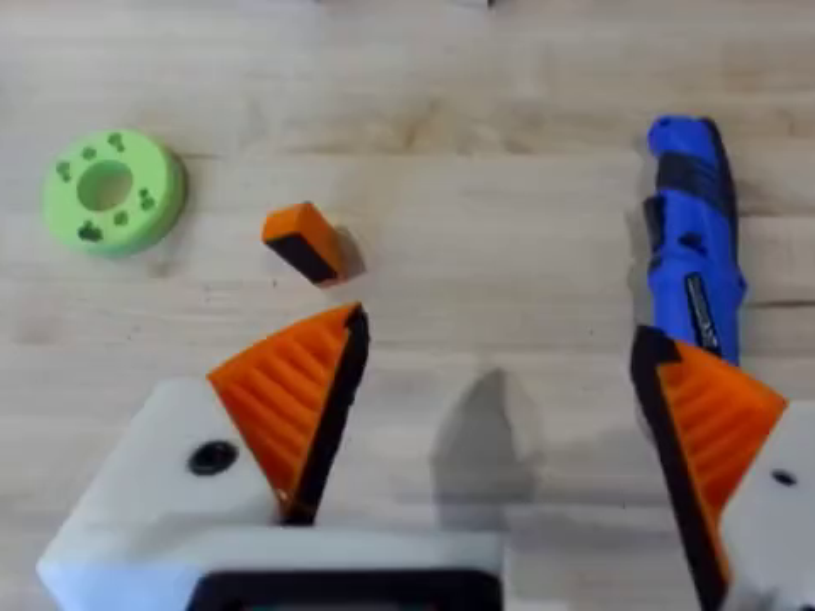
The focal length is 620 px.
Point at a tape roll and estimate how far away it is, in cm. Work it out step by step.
Pixel: (116, 179)
Opposite edges: (44, 193), (184, 193)
Apparent size = 184 - 44 = 140 px
True size: about 9.0 cm
Depth = focal length * true size / apparent size = 620 * 9.0 / 140 = 39.9 cm
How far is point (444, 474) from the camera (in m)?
0.363
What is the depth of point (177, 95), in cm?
44.8
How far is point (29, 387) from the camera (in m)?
0.393
